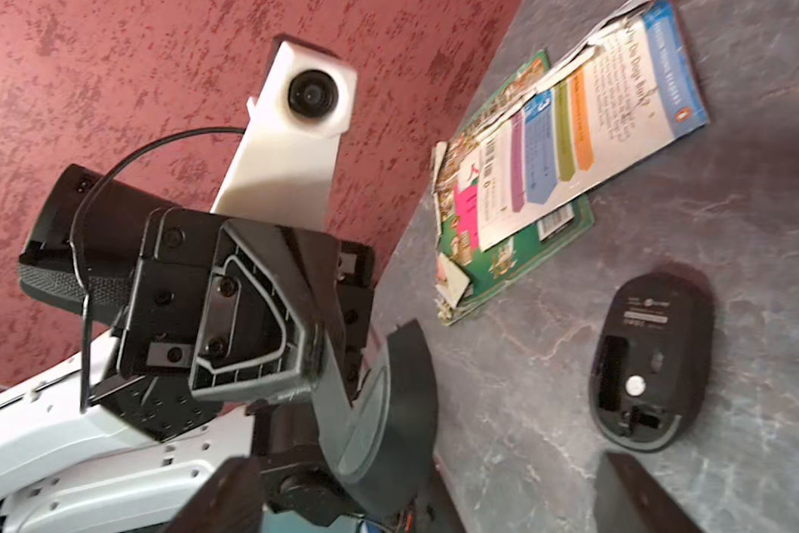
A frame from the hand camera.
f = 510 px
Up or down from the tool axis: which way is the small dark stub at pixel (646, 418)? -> down
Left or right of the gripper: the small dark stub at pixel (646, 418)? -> right
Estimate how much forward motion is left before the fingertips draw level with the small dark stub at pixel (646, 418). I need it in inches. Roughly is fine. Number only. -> 5
